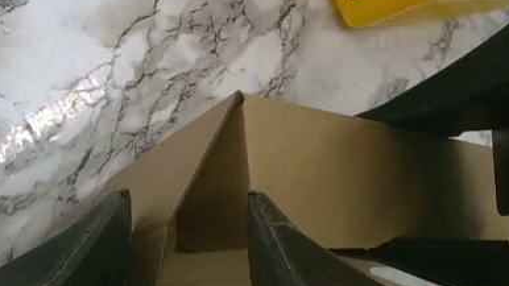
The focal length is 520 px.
what is distance of the cardboard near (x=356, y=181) to the camera
Report lengths in cm. No need to be exact. Reply in plain English.

From the lens, the cardboard is about 19 cm away.

If the jaws kept going straight ahead, would they pass within 3 cm of the cardboard?

no

